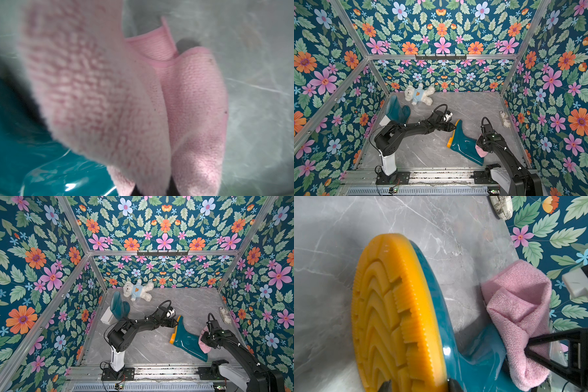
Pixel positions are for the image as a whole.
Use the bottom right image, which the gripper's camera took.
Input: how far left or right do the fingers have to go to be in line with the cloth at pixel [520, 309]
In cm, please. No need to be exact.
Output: Roughly 15 cm to the right for the cloth at pixel [520, 309].
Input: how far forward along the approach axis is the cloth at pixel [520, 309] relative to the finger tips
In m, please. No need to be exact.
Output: The cloth at pixel [520, 309]: 0.15 m.
